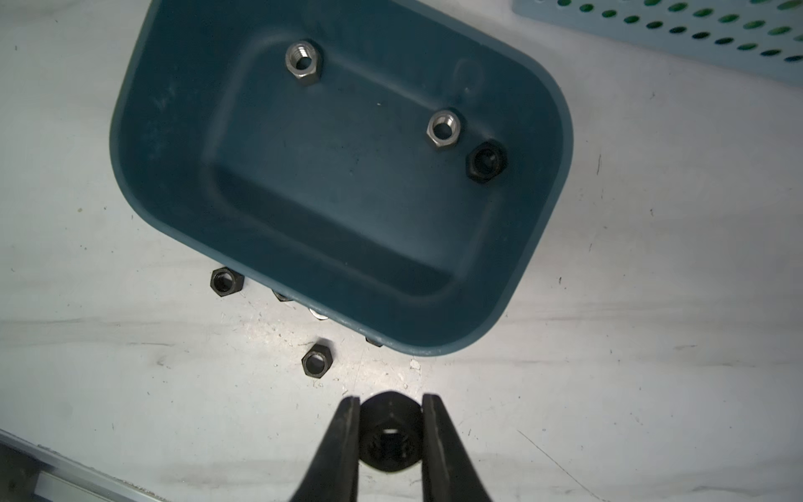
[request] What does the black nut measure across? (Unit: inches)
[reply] 1.2
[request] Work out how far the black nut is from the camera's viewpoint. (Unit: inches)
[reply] 8.1
